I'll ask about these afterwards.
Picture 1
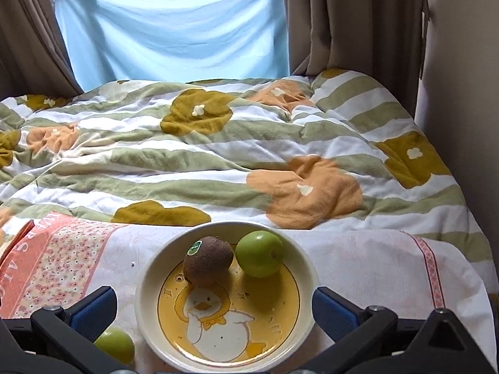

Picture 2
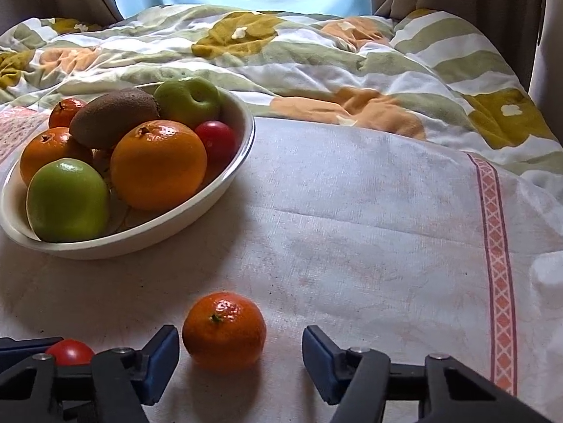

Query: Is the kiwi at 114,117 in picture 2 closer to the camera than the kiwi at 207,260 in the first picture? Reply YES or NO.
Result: YES
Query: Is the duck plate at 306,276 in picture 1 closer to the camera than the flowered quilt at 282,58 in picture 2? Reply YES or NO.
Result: YES
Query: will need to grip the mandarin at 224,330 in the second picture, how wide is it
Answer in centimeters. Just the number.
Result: 3.6
